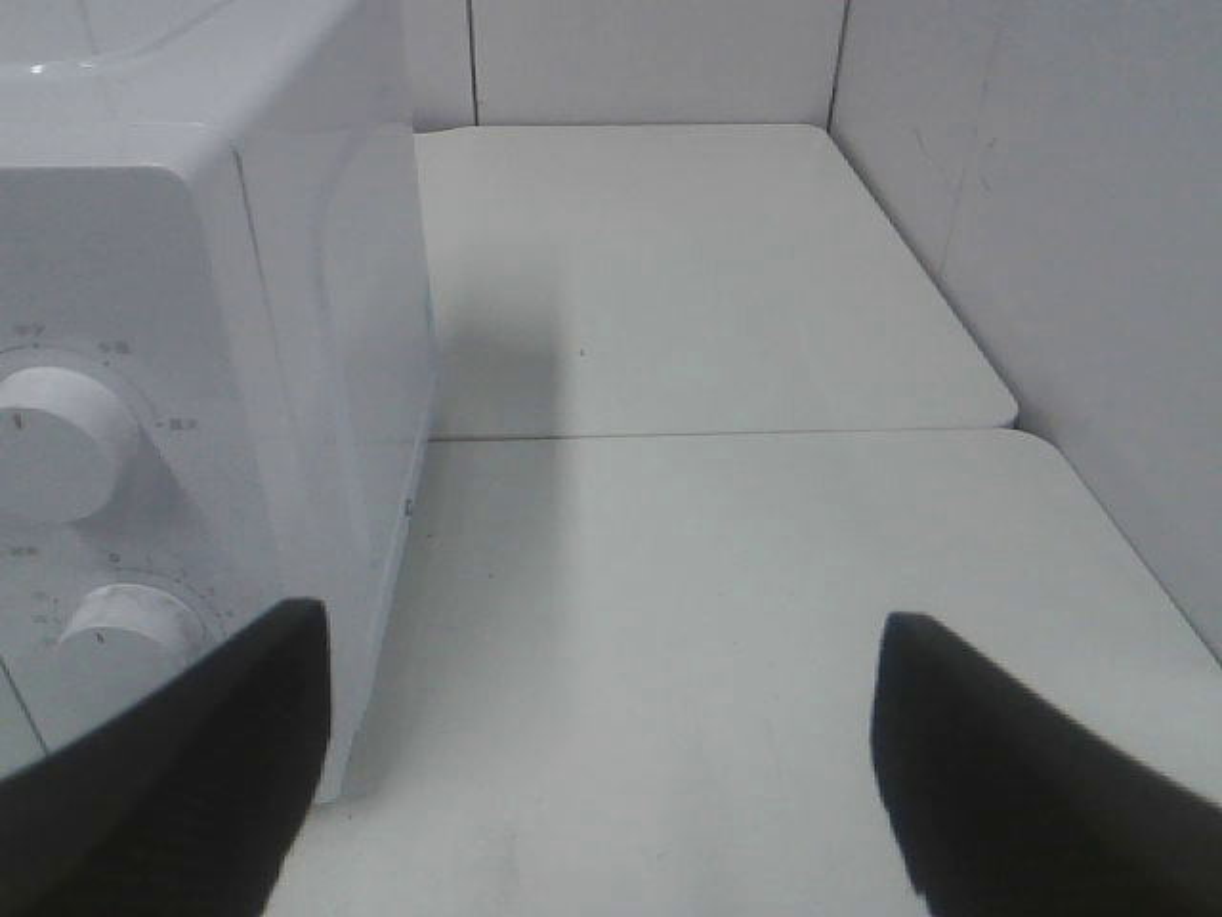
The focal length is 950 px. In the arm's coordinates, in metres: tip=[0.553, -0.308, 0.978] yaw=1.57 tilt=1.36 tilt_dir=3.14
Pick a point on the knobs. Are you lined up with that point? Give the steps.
Knobs: pixel (58, 436)
Going straight down, the gripper lands: below the image
Offset right in the image ≈ -0.130 m
Offset up in the image ≈ 0.111 m
Image right, in the arm's axes = (cos(yaw), sin(yaw)) = (cos(1.57), sin(1.57)) = (0.001, 1.000)
Image up, in the arm's axes = (-sin(yaw), cos(yaw)) = (-1.000, 0.001)
Move = offset right × image right + offset up × image up = -0.130 × (0.001, 1.000) + 0.111 × (-1.000, 0.001) = (-0.111, -0.130) m
Goal = tip + move = (0.553, -0.308) + (-0.111, -0.130) = (0.442, -0.438) m
Length of the move = √((-0.111)² + (-0.130)²) = 0.171 m
Lined up (within 0.02 m)? 0.171 ≥ 0.02, so no
